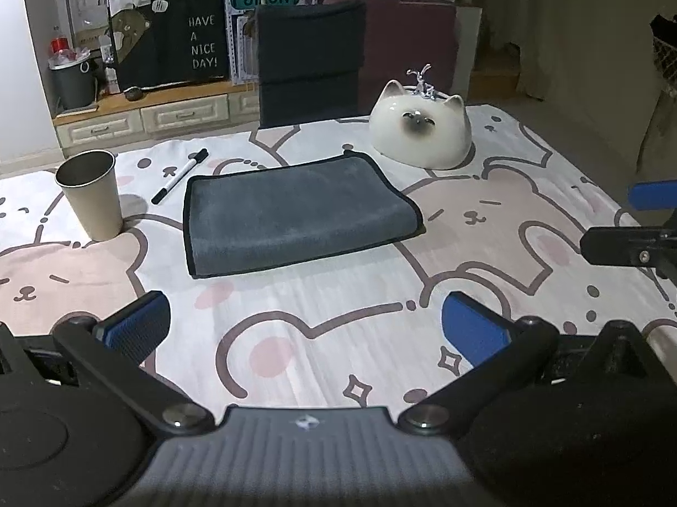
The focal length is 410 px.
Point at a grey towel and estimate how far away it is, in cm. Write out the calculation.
Location: (293, 212)
Edges: (183, 231), (404, 194)
Apparent span = √((404 - 183)² + (231 - 194)²) = 224 px
Actual span ≈ 29.9 cm
Depth = focal length × actual span / apparent span = 410 × 29.9 / 224 = 54.7 cm
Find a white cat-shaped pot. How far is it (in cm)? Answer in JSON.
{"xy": [423, 131], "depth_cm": 61.7}
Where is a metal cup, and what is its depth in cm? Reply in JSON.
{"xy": [90, 193], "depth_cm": 45.5}
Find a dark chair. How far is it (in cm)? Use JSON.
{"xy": [309, 60], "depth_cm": 130.6}
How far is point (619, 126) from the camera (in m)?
2.07
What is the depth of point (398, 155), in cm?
65.9
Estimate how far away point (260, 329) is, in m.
0.41
